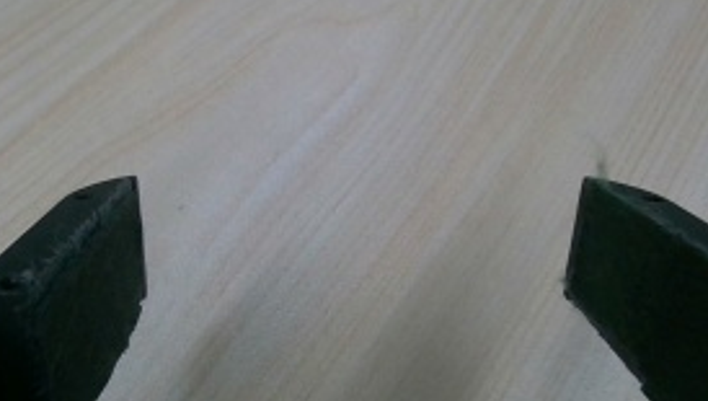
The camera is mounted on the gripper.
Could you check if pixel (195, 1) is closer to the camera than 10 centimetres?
No
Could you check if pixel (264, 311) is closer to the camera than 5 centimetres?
No
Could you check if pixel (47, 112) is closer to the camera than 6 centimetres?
No
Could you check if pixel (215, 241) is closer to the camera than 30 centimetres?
Yes
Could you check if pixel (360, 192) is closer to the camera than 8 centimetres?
No
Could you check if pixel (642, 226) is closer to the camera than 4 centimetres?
No
